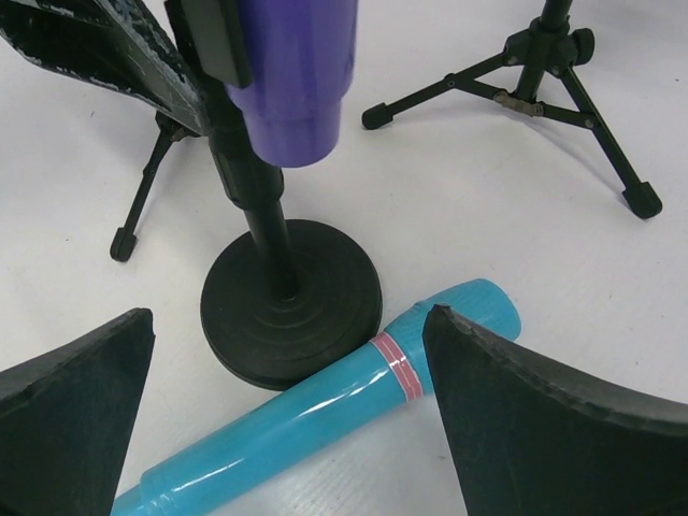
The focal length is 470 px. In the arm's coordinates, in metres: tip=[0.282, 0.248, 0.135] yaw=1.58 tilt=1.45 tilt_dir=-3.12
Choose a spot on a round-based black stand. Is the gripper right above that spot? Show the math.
Round-based black stand: at (288, 296)
Spot straight below the gripper: (317, 397)
Gap right in the picture: about -0.016 m
Gap up in the picture: about 0.063 m
Picture right, in the arm's axes = (cos(yaw), sin(yaw)) = (cos(1.58), sin(1.58)) = (-0.009, 1.000)
Picture up, in the arm's axes = (-sin(yaw), cos(yaw)) = (-1.000, -0.009)
Move = gap right * picture right + gap up * picture up = -0.016 * (-0.009, 1.000) + 0.063 * (-1.000, -0.009) = (-0.063, -0.017) m
Goal = tip + move = (0.282, 0.248) + (-0.063, -0.017) = (0.219, 0.231) m
Distance to move = sqrt((-0.063)^2 + (-0.017)^2) = 0.065 m
Lined up (within 0.02 m)? 0.065 >= 0.02, so no
